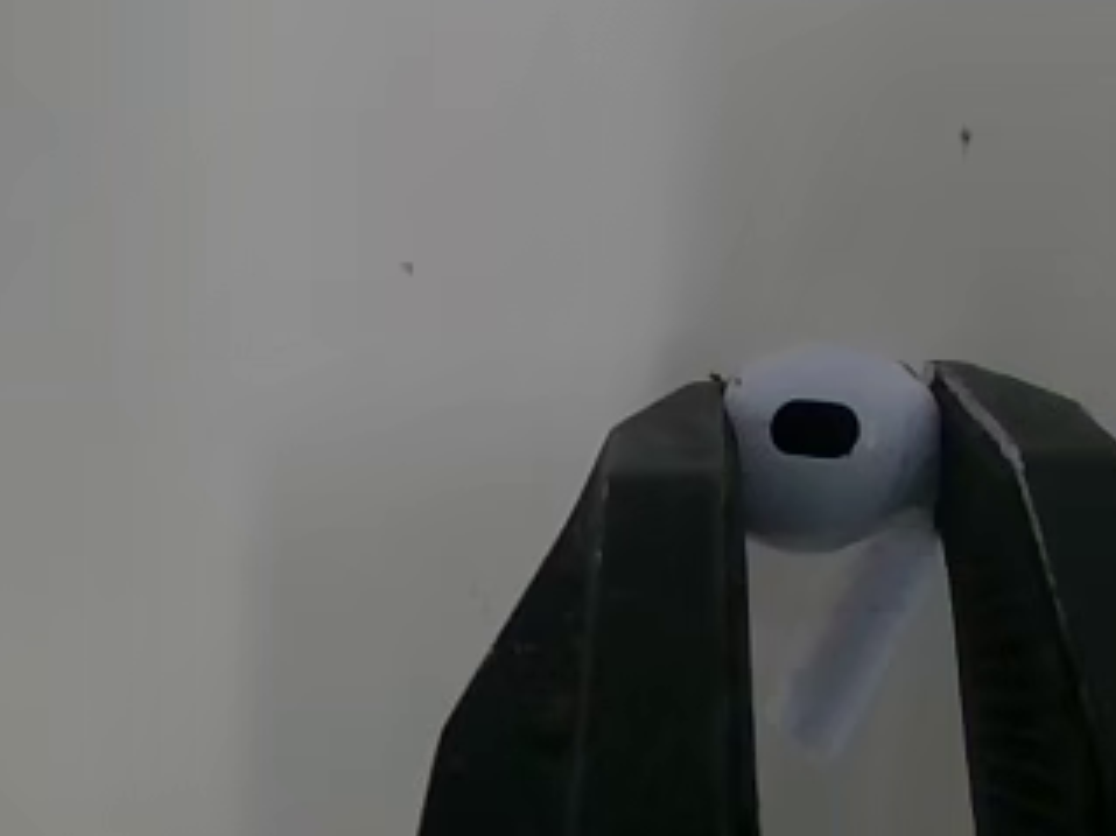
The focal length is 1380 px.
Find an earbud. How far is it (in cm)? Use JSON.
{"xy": [827, 428], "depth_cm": 9.7}
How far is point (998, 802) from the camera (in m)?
0.08
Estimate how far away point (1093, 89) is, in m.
0.11
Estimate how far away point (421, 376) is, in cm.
10.6
